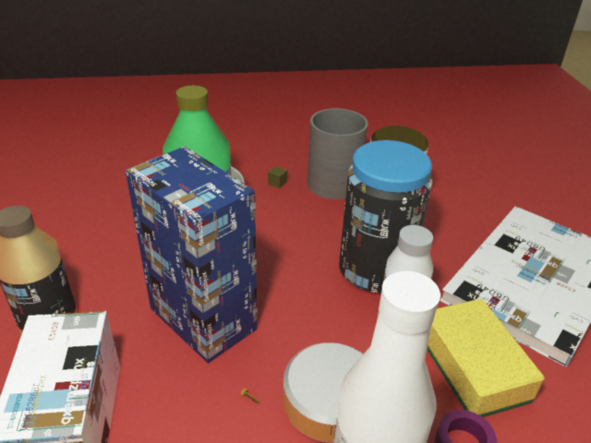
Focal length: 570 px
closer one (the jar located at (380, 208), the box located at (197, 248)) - The box.
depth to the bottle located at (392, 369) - 31.6 centimeters.
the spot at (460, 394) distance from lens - 51.0 centimeters.
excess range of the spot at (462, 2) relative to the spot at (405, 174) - 51.8 centimeters.
